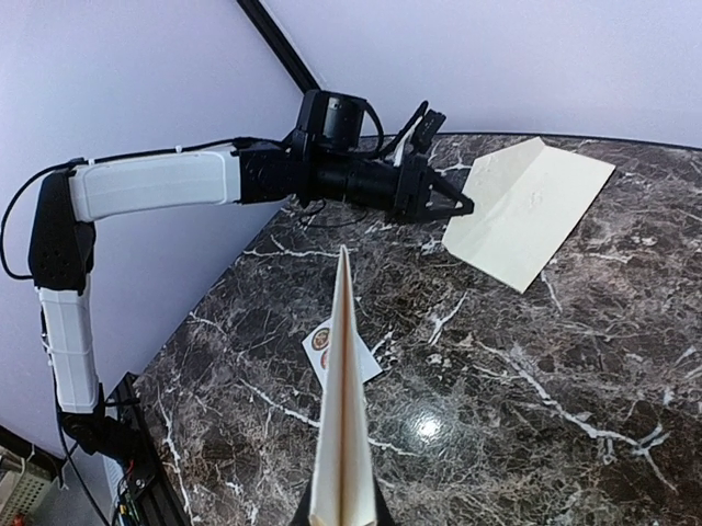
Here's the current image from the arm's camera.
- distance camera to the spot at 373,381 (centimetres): 37.7
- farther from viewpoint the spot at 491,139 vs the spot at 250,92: spot at 250,92
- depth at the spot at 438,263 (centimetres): 43.8
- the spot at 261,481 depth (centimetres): 35.6
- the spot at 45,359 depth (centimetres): 55.9
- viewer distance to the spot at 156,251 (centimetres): 66.8
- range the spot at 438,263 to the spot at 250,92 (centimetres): 55.0
